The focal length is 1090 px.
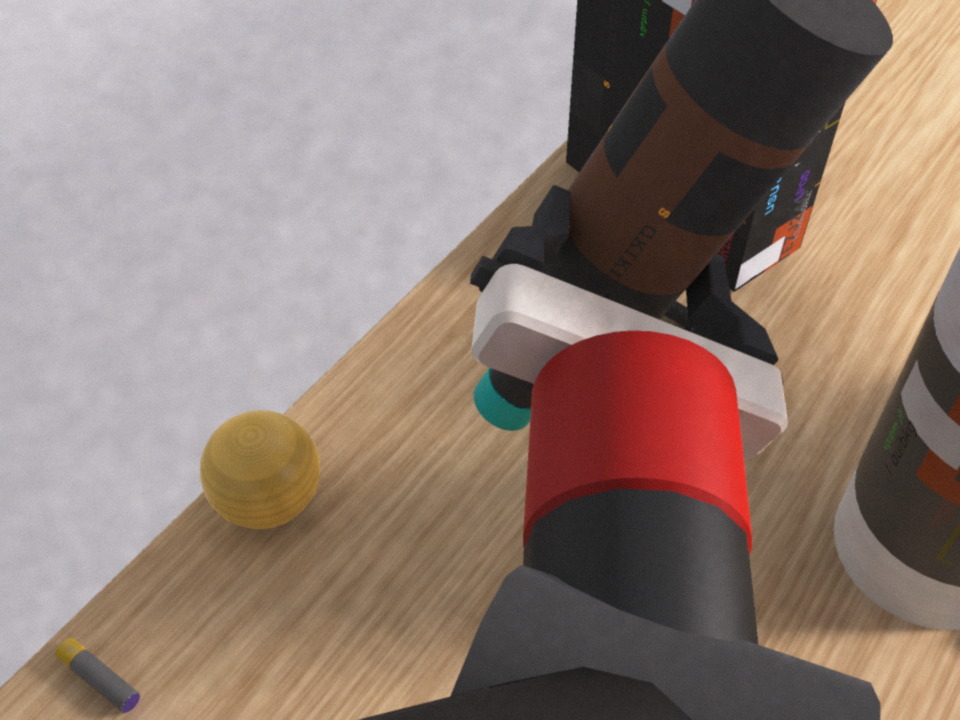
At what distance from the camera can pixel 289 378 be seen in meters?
1.567

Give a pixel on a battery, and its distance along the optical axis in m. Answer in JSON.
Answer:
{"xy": [97, 675], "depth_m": 0.476}

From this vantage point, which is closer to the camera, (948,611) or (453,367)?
(948,611)

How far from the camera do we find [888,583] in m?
0.491

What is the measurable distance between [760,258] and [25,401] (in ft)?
4.029

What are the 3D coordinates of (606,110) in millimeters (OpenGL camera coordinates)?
(75, 147, -642)

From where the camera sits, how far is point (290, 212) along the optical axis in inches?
70.41

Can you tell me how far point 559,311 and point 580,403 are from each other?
0.133 feet

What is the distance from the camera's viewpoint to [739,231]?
0.601 meters

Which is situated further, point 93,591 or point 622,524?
point 93,591

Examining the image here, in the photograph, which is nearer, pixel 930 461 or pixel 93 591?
pixel 930 461

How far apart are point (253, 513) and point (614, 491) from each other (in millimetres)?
246

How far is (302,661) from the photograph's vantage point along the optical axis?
19.32 inches

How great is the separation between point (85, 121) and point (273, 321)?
61.9 centimetres

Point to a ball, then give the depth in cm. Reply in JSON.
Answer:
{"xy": [259, 469], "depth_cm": 49.5}

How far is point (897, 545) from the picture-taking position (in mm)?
472

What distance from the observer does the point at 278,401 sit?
1541mm

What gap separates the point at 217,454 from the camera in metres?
0.501

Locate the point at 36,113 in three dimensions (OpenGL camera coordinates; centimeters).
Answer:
(-79.8, 44.3, -195.8)
